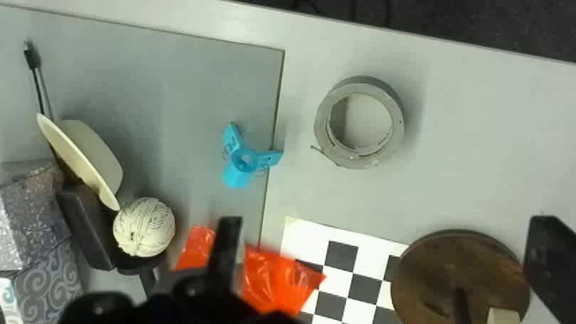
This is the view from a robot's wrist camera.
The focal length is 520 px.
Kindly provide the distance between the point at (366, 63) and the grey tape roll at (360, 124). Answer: About 76 millimetres
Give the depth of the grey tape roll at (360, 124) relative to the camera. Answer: About 654 millimetres
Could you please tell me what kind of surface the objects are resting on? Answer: A light grey tabletop
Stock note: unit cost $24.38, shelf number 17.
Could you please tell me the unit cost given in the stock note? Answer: The unit cost given in the stock note is $24.38.
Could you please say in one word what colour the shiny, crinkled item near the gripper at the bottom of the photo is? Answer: Orange
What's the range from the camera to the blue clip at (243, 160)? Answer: About 638 millimetres
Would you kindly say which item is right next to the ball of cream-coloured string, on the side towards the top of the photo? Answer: A shallow cream-coloured dish, tipped on its side, is next to the ball of string.
